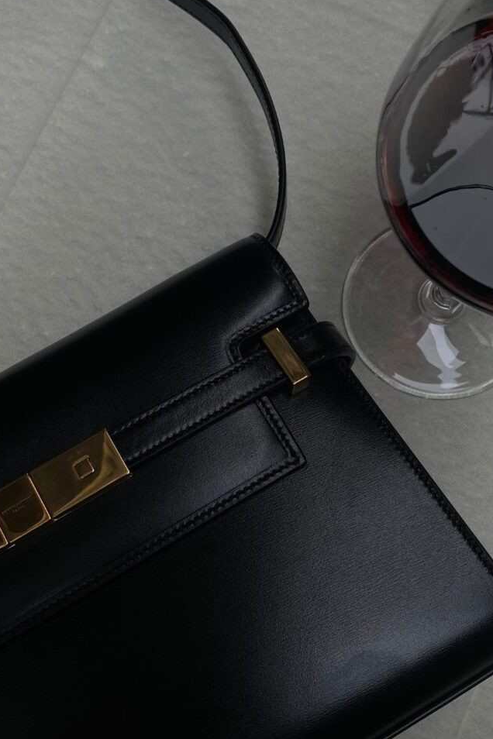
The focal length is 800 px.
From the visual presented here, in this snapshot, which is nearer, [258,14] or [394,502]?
[394,502]

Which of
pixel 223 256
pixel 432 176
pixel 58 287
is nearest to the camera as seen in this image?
pixel 432 176

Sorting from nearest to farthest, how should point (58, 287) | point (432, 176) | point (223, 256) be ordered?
point (432, 176), point (223, 256), point (58, 287)

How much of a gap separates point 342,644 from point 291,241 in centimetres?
28

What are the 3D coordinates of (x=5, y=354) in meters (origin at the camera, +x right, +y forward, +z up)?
(-0.16, 0.53, 0.01)

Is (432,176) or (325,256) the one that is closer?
(432,176)

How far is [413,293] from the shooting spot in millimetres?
553

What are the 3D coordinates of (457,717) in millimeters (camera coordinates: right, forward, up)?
(129, 491, -213)

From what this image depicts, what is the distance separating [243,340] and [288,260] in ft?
0.51

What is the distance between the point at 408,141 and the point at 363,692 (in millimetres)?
259

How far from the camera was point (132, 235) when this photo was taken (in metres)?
0.55

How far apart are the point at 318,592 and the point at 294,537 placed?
28mm

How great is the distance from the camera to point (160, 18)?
58 centimetres

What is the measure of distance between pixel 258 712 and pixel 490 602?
0.41ft

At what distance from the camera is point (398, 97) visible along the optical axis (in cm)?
37

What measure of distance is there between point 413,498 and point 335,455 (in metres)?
0.04

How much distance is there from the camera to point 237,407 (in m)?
0.40

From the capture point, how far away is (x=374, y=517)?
397mm

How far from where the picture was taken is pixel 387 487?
40 cm

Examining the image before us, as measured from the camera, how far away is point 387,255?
0.55 metres

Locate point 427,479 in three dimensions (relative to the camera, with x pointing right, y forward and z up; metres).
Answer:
(0.09, 0.40, -0.06)

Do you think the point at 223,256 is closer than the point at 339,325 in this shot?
Yes

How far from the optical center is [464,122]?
1.18 feet
